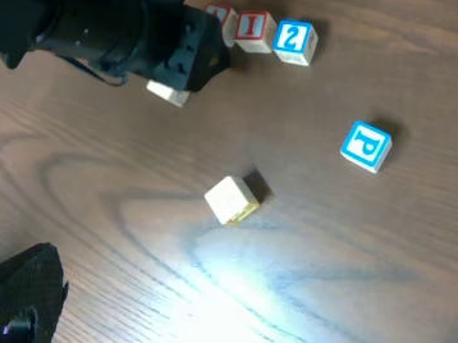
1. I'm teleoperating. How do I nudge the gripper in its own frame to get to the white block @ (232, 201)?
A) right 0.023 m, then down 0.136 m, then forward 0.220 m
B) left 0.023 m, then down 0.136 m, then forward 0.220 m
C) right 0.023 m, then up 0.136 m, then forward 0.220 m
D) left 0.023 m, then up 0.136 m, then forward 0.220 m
B
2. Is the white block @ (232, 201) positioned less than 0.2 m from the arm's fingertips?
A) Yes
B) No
B
